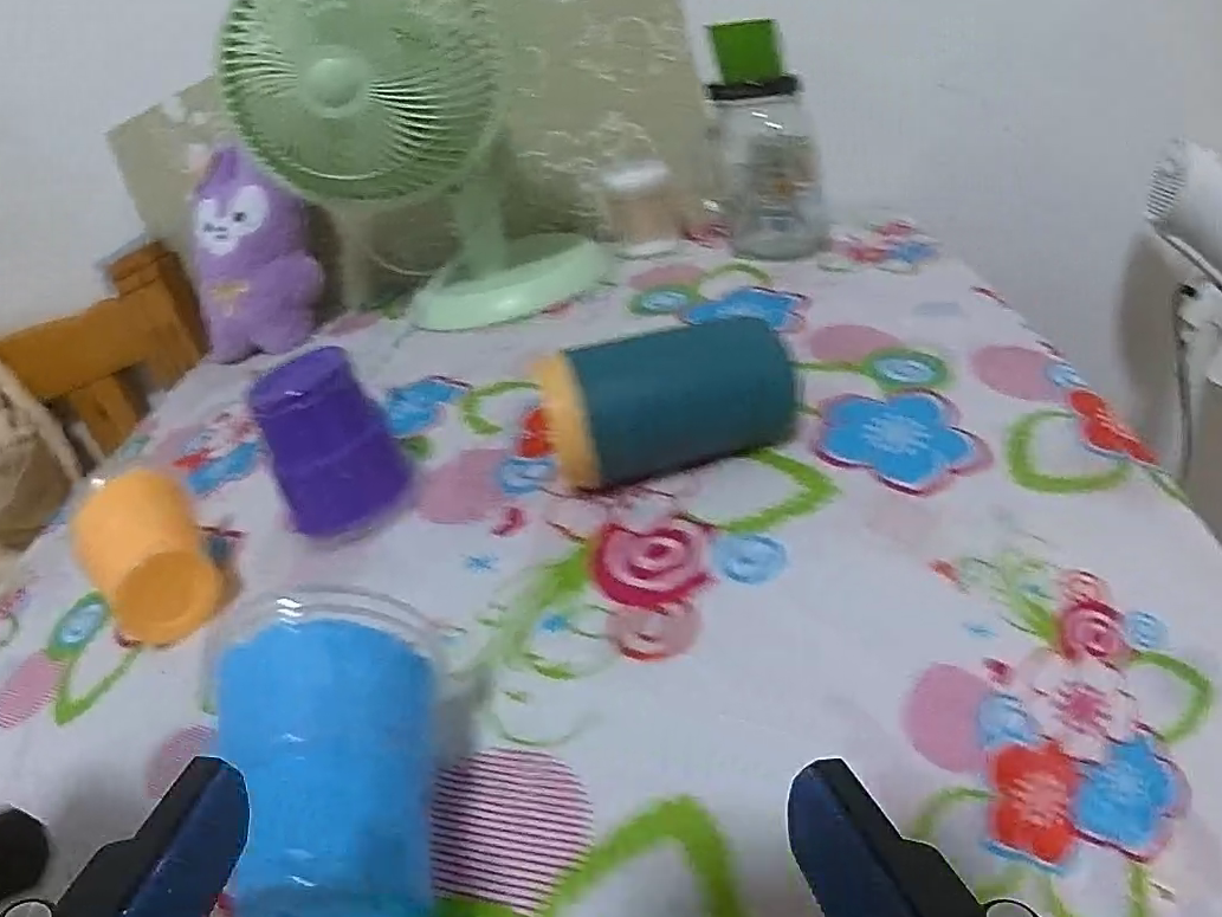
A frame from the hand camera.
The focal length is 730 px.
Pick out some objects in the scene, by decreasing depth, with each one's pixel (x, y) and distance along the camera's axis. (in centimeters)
1. purple plush toy: [258, 286], 60.6 cm
2. glass jar: [774, 206], 46.4 cm
3. purple cup: [338, 467], 32.5 cm
4. orange cup: [136, 536], 30.4 cm
5. dark green cylinder: [671, 400], 28.9 cm

